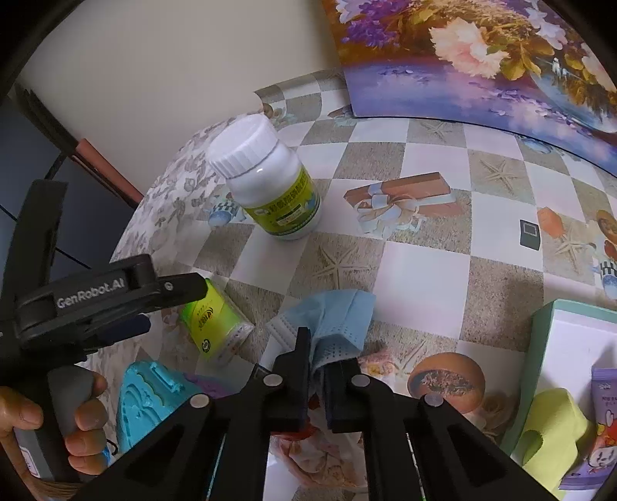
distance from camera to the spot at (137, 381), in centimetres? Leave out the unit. 9.8
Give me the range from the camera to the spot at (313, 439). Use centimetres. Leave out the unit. 11.8
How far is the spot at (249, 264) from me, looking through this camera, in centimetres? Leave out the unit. 21.8
